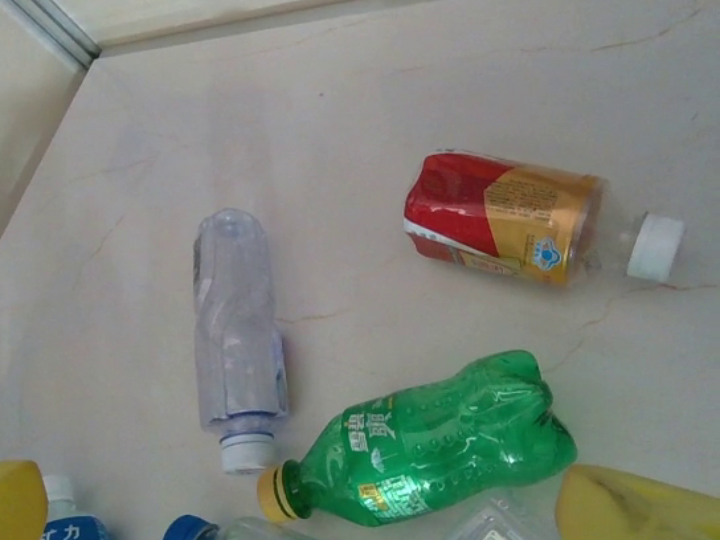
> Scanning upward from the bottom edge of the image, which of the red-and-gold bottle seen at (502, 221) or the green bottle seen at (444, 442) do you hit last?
the red-and-gold bottle
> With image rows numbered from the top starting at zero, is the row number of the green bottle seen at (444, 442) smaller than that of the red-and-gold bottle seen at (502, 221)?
no
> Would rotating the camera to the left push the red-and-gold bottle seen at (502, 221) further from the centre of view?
yes
